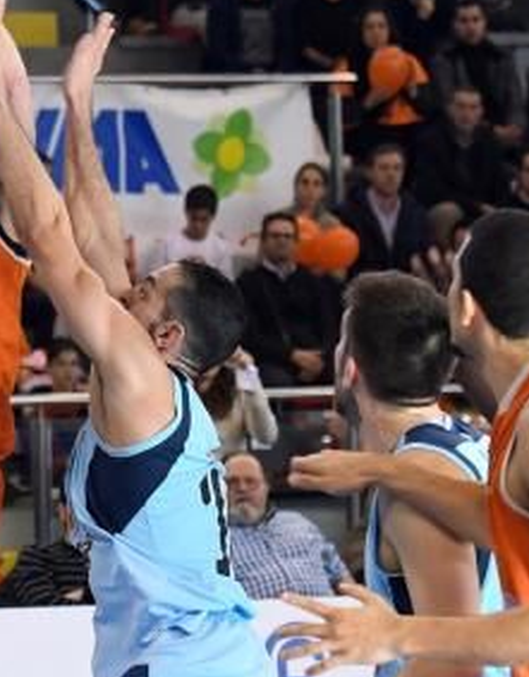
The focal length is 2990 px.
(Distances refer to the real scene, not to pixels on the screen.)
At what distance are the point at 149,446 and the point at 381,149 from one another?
9.24 metres

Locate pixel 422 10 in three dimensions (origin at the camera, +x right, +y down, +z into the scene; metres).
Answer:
(0.84, -1.75, 15.89)

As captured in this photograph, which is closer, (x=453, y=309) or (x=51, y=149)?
(x=453, y=309)

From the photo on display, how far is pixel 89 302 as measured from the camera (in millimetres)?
5736

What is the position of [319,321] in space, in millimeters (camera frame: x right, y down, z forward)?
(263, -80, 14289)

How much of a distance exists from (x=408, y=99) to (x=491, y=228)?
10790 mm

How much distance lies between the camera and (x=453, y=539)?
521 cm

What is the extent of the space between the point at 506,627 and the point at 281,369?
31.6 ft

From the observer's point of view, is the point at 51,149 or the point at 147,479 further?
the point at 51,149

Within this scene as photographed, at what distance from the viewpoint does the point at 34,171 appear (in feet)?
19.9

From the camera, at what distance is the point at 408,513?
5.28 m

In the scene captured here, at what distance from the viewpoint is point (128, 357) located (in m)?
5.75

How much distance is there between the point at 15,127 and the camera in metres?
6.28

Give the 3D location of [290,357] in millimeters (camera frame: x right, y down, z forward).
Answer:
(124, 91, 14139)

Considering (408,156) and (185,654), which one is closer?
(185,654)

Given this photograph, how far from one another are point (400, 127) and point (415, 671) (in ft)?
35.1

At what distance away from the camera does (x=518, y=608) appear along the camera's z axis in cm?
452

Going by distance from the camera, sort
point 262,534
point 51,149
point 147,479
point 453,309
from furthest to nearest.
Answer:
point 51,149
point 262,534
point 147,479
point 453,309

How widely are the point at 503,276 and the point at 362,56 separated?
10960 millimetres

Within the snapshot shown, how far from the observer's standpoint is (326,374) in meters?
14.2

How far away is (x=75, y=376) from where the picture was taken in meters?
13.4

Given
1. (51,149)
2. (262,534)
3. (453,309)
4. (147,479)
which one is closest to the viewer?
(453,309)

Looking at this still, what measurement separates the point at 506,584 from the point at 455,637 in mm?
364
